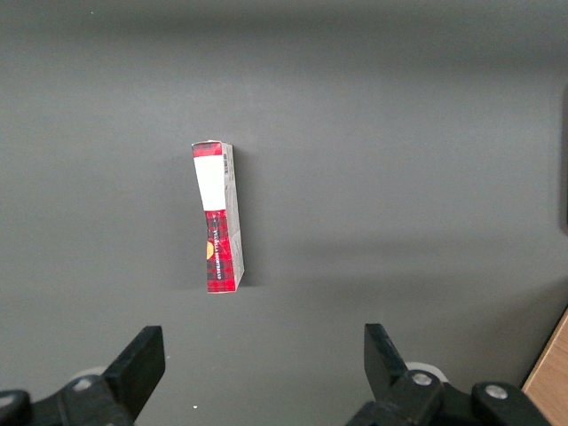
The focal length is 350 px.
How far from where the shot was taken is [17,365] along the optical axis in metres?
0.583

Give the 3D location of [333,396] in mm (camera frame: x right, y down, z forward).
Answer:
(82, 313, 600)

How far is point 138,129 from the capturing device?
512 mm

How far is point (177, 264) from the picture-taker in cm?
54.9

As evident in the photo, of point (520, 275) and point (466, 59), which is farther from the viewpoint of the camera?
point (520, 275)

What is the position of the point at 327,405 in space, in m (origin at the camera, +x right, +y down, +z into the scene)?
(0.073, 0.331, 0.605)

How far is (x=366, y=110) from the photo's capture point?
1.667ft

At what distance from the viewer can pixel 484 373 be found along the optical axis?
2.036 feet

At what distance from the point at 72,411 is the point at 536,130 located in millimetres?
634

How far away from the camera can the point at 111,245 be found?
543mm

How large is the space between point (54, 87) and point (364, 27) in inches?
18.04

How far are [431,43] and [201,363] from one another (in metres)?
0.619

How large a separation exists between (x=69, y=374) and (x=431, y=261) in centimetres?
67.6

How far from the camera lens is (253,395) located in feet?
1.962

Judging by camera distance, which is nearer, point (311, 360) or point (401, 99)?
point (401, 99)

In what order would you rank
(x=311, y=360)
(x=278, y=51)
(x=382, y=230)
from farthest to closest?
1. (x=311, y=360)
2. (x=382, y=230)
3. (x=278, y=51)

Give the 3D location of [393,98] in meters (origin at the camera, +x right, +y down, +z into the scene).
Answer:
(0.158, -0.175, 0.505)

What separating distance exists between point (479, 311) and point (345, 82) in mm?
428

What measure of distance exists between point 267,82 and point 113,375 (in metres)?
0.467

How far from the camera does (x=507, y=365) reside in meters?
0.590

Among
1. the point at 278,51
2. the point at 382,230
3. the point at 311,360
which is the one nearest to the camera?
the point at 278,51

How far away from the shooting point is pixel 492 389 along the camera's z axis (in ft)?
0.303
